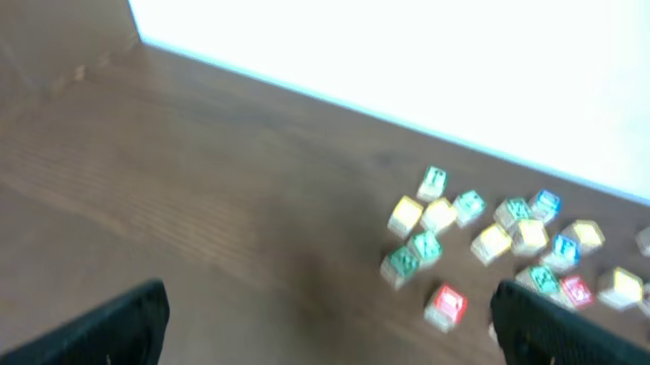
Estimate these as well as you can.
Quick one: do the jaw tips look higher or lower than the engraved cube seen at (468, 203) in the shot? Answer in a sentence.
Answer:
The jaw tips are lower in the shot.
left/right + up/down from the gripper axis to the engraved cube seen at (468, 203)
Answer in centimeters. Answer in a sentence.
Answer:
The alignment correction needed for the engraved cube seen at (468, 203) in the end effector's frame is 18.9 centimeters right and 14.7 centimeters down.
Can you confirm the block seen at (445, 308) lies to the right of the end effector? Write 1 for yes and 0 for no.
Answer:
1
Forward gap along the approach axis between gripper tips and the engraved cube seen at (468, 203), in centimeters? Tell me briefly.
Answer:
About 31.5 centimeters, forward only.
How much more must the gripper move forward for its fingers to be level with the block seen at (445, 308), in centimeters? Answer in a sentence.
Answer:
The block seen at (445, 308) is 18.4 centimeters ahead.
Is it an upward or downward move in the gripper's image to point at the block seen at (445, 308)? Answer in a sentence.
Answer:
It has to go down to point at the block seen at (445, 308).
